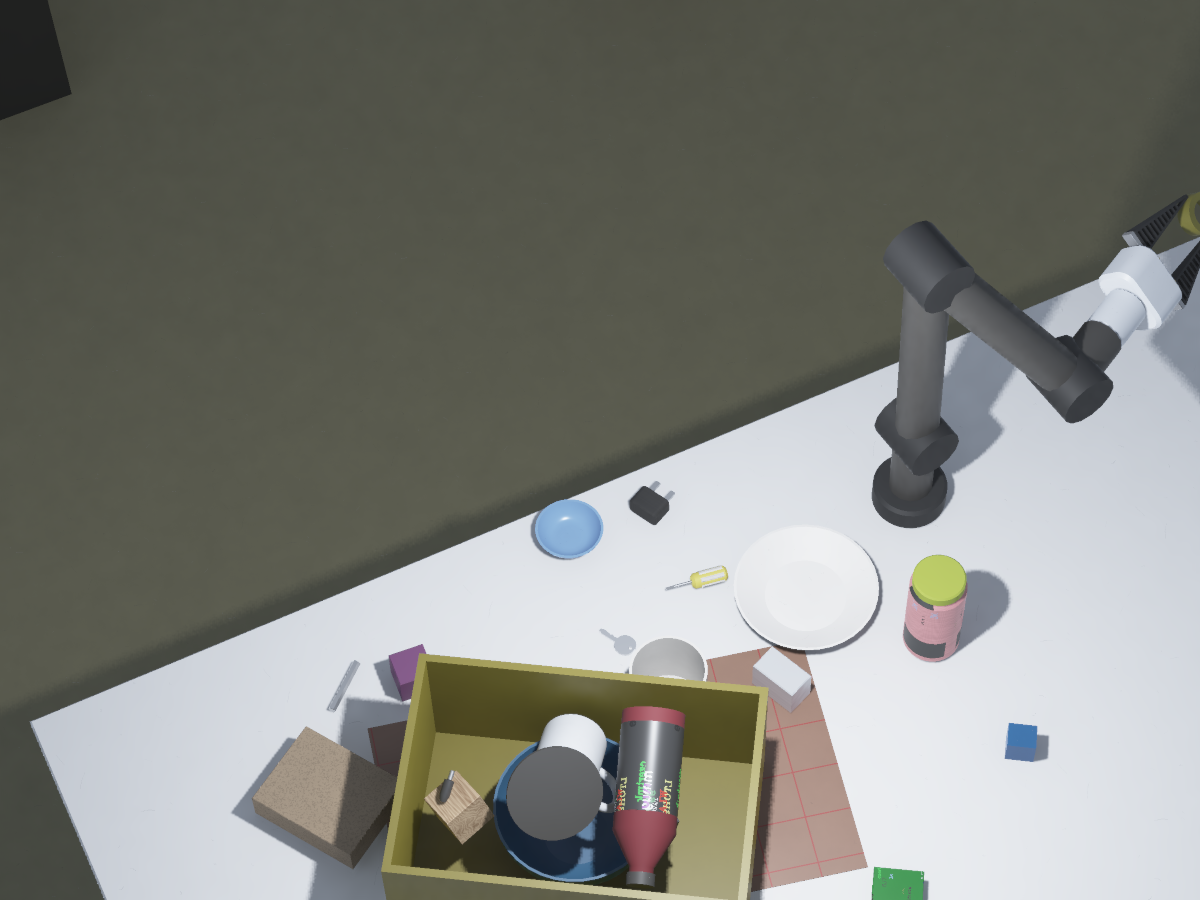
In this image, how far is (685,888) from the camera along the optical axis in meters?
3.353

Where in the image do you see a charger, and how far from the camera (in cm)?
(650, 503), 359.7 cm

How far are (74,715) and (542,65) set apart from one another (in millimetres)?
1747

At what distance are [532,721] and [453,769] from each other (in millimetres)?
108

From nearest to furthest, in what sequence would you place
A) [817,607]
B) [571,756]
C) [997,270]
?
[571,756] → [817,607] → [997,270]

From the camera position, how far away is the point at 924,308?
10.508 feet

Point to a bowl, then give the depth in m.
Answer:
(569, 528), 3.604 m

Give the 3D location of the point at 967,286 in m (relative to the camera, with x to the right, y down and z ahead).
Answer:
(0.386, -0.172, 3.222)

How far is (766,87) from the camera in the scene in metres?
4.854

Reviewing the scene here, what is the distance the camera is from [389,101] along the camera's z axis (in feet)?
15.923

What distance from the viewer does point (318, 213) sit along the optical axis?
15.540ft

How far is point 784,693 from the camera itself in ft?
11.301

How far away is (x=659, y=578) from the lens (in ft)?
11.710

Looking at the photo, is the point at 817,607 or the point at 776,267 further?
the point at 776,267

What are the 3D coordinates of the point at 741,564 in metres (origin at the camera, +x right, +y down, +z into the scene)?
(0.164, 0.132, 3.548)

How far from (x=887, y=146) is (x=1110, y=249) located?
38.7 cm

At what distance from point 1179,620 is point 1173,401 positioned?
302 millimetres

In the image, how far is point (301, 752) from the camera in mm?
3413

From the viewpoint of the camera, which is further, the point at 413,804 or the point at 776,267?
the point at 776,267
